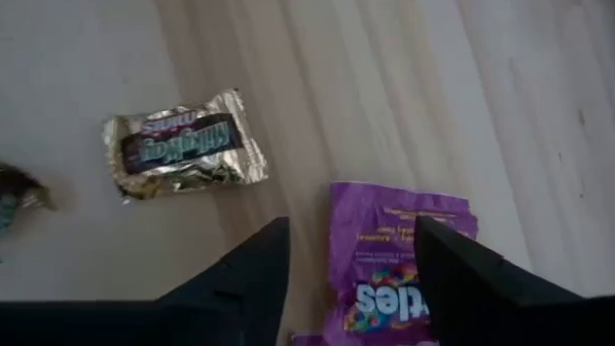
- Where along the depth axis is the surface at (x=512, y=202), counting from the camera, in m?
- Roughly 0.174 meters.
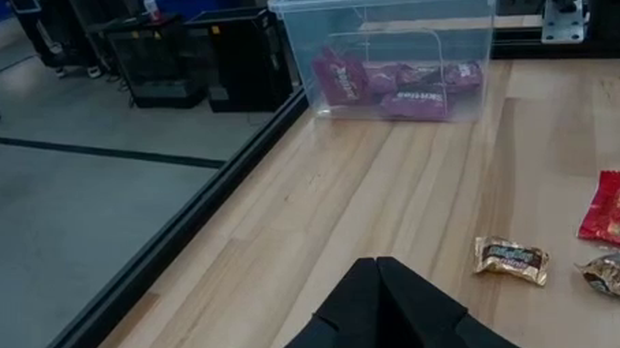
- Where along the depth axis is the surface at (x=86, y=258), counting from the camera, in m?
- Roughly 1.837 meters.
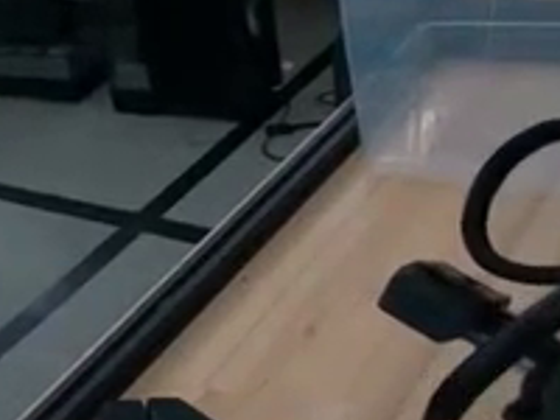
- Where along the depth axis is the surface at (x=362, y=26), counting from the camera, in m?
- Roughly 0.575 meters.
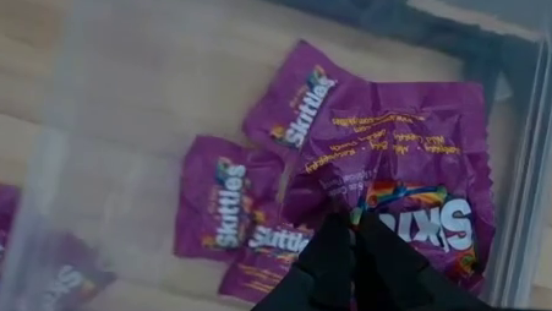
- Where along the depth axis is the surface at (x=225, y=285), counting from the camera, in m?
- Roughly 0.268 meters.
